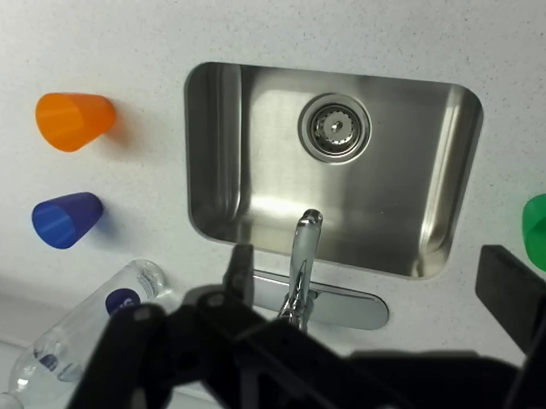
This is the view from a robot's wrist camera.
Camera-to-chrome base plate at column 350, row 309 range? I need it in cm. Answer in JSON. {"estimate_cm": 62.5}
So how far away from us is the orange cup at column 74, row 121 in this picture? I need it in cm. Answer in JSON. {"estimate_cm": 55.0}
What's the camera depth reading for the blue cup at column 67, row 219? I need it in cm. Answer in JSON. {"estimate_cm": 61.6}
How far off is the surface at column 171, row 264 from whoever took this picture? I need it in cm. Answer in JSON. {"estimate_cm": 69.4}
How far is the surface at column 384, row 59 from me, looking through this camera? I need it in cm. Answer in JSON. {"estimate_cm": 48.2}
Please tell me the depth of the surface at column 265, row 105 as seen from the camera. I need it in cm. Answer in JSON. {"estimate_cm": 69.9}
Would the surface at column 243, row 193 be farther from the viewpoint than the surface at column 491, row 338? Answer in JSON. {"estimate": true}
